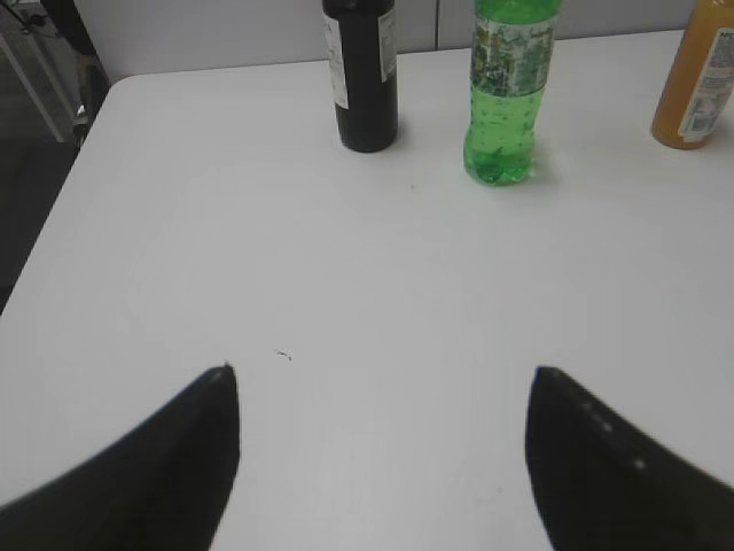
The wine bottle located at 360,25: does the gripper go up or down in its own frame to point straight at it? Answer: up
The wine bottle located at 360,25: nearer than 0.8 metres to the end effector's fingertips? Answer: yes
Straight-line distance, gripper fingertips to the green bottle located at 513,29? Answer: 33.2 centimetres
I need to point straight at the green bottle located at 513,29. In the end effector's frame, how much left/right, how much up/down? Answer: 9.1 centimetres right, then 8.4 centimetres up
